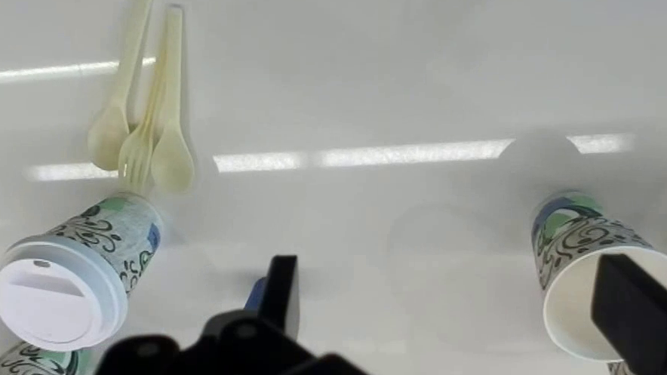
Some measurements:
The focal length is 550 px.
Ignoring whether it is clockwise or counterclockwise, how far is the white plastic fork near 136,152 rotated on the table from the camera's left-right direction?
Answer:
74 deg
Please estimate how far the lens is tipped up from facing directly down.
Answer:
23 deg
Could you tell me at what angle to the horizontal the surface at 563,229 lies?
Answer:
83 deg
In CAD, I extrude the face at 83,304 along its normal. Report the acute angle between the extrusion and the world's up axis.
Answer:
1 deg
